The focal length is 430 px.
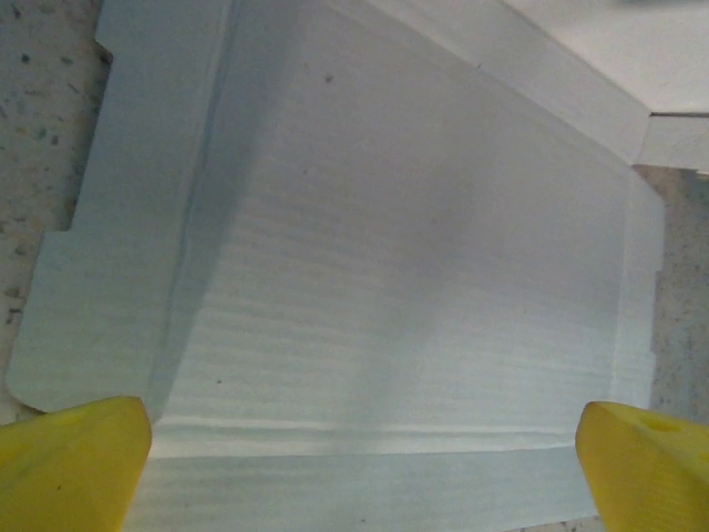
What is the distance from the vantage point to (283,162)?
0.12 metres

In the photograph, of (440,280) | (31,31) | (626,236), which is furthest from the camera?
(626,236)

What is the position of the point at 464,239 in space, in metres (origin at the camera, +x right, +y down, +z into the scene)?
(0.038, -0.009, 0.148)

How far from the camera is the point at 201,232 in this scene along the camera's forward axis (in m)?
0.10

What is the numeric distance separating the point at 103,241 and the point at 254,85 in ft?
0.17

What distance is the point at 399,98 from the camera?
135 mm

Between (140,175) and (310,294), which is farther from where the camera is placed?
(310,294)

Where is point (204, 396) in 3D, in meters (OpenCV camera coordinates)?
(-0.036, 0.032, 0.104)

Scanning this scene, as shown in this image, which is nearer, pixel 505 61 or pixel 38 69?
pixel 38 69

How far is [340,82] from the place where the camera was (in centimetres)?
12.4

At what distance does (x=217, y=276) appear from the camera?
0.347ft

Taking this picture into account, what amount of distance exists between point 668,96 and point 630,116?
16mm

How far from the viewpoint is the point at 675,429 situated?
0.246 feet

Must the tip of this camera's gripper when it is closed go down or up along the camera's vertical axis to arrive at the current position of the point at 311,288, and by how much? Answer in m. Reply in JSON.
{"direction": "up", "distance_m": 0.028}

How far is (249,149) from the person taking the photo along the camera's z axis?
110mm

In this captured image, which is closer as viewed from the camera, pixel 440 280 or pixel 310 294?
pixel 310 294

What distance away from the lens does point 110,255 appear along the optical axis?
3.70 inches

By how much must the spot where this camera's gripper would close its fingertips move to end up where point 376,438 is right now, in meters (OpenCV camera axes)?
(0.005, 0.017, 0.035)

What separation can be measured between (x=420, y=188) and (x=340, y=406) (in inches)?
2.79

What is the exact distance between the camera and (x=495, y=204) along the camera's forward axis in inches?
6.13

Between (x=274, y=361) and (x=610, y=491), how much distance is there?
0.258 feet

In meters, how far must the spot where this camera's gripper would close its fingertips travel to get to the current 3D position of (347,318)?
0.04

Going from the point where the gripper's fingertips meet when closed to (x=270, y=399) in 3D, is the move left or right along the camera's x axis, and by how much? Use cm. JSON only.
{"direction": "left", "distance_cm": 2.3}

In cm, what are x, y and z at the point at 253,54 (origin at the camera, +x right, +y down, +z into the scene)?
(-2.6, -5.4, 11.1)

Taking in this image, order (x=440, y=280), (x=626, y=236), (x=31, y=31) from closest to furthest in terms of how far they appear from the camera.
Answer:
1. (x=31, y=31)
2. (x=440, y=280)
3. (x=626, y=236)

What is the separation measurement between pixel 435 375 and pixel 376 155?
72 millimetres

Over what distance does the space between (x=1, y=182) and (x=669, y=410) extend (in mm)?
285
